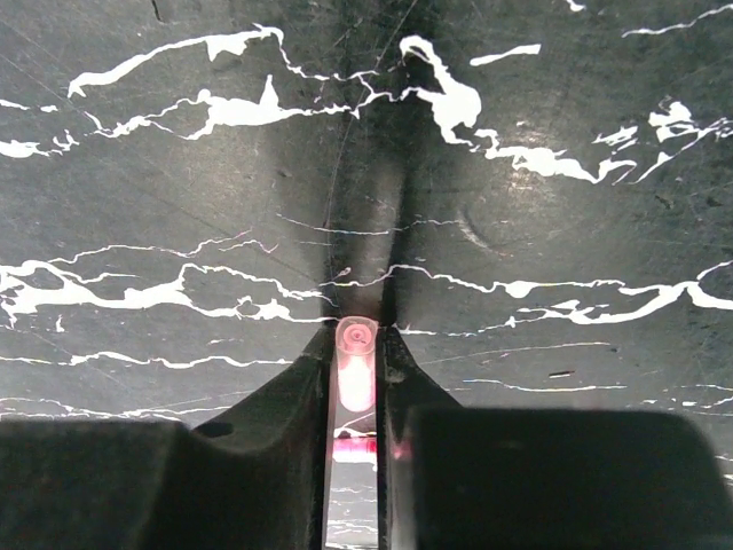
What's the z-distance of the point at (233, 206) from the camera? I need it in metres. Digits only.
0.114
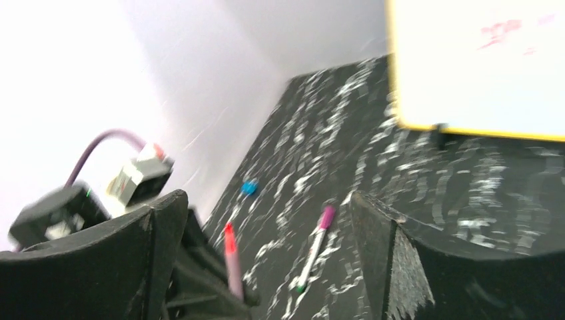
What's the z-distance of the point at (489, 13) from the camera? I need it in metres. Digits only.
0.325
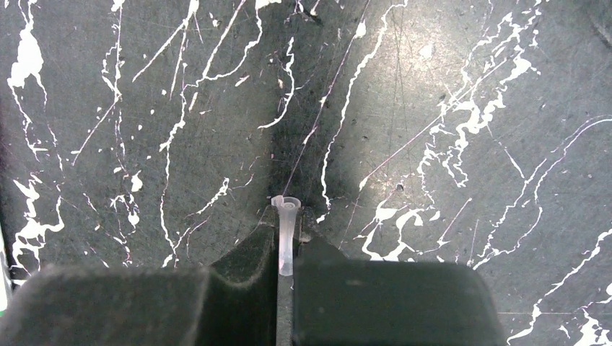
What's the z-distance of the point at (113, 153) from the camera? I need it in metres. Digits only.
0.151
